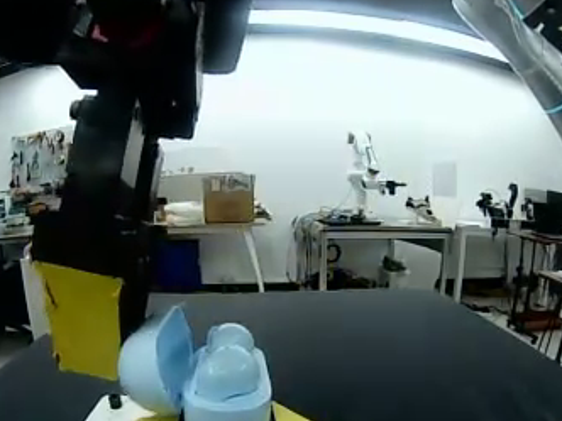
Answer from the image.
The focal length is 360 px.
- How far from the camera would you say pixel (354, 259) is? Measure in feet.
- about 10 ft
- how far away is pixel (231, 306) from the camera in this shot
Measure in feet.
- about 2 ft
- Quick one: depth of pixel (501, 212)? Measure in feet.
- about 9 ft
- Assess if pixel (322, 124) is at a larger distance from the camera than pixel (90, 146).
- yes
- So how far away from us is pixel (349, 259) in this picture? Measure in feet.
- about 10 ft
